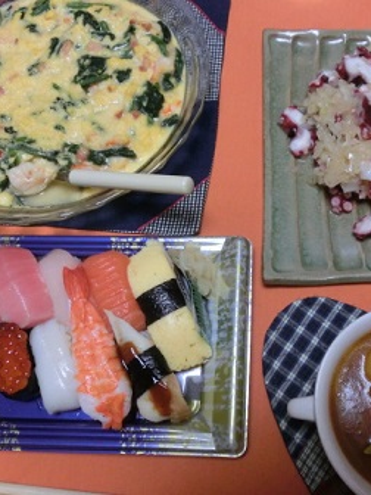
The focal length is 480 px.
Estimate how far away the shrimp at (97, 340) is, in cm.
30.0
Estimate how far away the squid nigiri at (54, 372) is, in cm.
29.8
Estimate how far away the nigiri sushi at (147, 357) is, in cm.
29.6
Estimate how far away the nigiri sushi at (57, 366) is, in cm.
29.8
